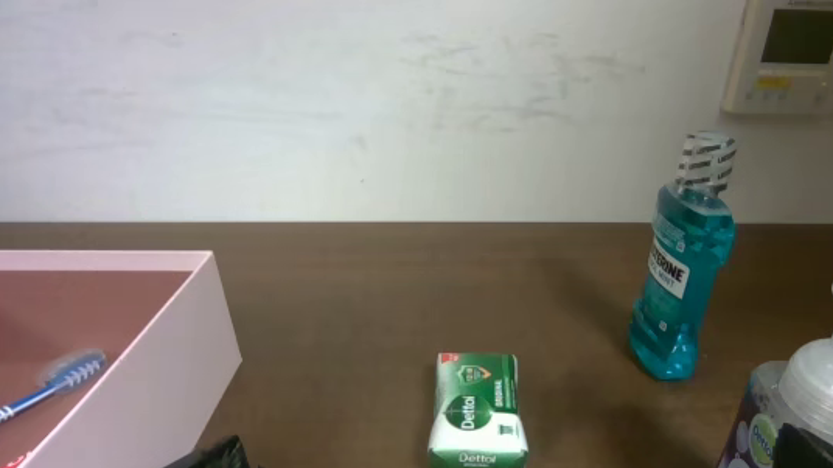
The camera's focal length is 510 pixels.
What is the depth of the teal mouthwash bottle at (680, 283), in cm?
35.9
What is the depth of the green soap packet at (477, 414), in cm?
30.4
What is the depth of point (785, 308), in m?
0.481
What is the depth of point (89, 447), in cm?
19.9
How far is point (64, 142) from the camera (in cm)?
54.5
